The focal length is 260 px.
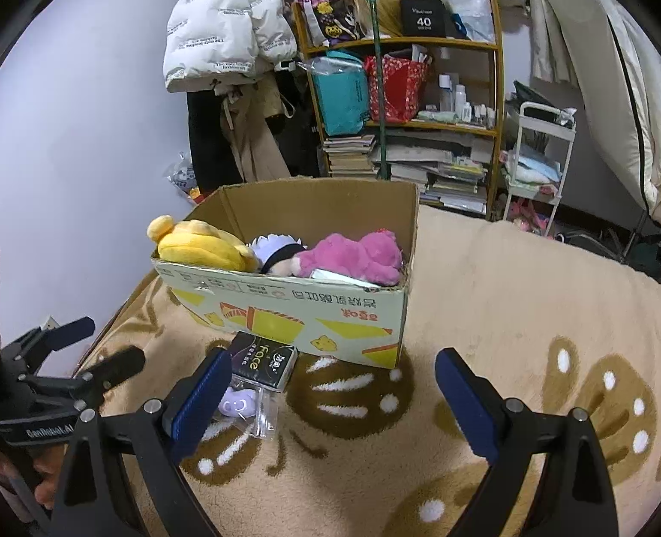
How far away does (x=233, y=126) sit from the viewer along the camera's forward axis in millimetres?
865

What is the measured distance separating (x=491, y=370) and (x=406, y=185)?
0.649ft

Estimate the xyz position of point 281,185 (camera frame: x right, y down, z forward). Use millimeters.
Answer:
(-55, -95, 288)

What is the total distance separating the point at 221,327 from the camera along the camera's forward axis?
0.896 ft

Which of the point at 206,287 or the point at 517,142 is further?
the point at 517,142

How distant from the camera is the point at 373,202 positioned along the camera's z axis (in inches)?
10.61

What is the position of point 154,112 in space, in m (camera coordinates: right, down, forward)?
(-0.763, -0.685, 0.812)

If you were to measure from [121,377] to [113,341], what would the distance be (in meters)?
0.30

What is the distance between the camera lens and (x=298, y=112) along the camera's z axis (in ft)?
3.26

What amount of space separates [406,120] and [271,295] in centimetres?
88.4

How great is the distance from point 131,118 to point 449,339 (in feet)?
4.21

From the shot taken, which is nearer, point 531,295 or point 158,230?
point 158,230

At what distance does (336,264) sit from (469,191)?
0.92 metres

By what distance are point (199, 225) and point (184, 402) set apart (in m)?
0.16

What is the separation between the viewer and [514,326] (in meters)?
0.23

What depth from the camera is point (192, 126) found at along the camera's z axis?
81.7cm

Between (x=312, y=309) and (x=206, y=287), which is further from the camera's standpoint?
(x=206, y=287)

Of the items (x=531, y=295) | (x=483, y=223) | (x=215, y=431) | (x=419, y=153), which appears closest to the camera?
(x=215, y=431)

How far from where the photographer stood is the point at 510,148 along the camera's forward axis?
2.373 feet

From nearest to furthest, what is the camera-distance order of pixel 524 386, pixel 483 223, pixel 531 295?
pixel 524 386, pixel 531 295, pixel 483 223

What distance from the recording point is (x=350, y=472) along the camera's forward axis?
16.6 cm

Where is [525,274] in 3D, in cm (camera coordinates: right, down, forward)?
(25.3, 0.6, 27.5)

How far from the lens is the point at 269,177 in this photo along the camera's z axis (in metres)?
1.07
